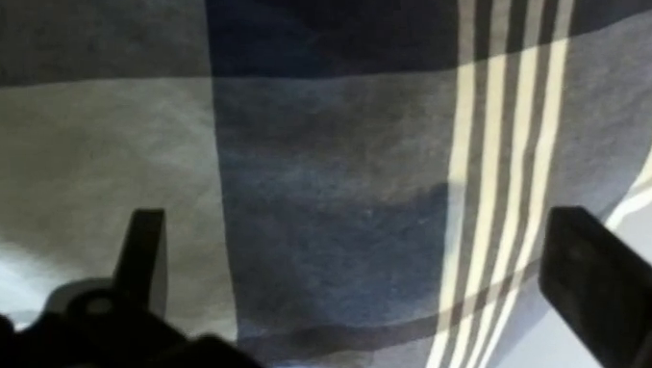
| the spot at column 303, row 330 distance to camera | 199 mm |
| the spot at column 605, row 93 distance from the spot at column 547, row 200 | 36 mm |
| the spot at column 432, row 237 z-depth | 202 mm |
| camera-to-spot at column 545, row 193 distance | 225 mm |
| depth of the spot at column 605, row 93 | 220 mm |
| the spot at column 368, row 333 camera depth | 208 mm |
